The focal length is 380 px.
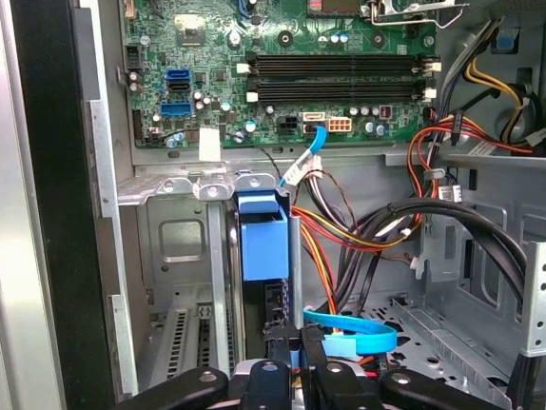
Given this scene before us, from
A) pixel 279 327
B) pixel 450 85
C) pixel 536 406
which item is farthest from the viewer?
pixel 450 85

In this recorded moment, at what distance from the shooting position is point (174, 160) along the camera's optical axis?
29.9 centimetres

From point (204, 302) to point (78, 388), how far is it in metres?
0.18

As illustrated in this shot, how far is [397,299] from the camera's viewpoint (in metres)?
0.36

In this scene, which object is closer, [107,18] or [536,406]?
[536,406]

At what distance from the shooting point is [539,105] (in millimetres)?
339

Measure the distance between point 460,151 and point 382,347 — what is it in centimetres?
19.1

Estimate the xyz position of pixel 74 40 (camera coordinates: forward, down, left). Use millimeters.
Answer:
(130, -58, 70)

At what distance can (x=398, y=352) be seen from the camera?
27.6 cm

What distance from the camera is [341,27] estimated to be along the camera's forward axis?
0.30 m

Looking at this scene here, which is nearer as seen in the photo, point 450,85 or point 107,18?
point 107,18

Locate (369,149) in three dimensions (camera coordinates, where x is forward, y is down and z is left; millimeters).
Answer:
(327, -48, -83)

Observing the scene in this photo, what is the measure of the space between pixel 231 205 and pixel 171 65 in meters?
0.16

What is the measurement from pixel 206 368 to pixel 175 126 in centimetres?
21.4

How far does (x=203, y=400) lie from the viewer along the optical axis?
9.9 cm

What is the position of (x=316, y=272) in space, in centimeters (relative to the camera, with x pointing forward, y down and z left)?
(33.4, 6.0, -3.8)

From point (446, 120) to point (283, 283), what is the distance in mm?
203

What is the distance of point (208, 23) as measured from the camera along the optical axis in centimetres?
28.1

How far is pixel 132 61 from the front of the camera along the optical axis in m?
0.27

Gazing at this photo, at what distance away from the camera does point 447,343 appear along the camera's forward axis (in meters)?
0.28

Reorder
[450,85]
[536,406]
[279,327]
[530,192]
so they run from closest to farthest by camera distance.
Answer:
[279,327] → [536,406] → [530,192] → [450,85]

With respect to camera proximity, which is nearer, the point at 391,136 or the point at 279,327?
the point at 279,327

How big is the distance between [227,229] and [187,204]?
5.78 inches
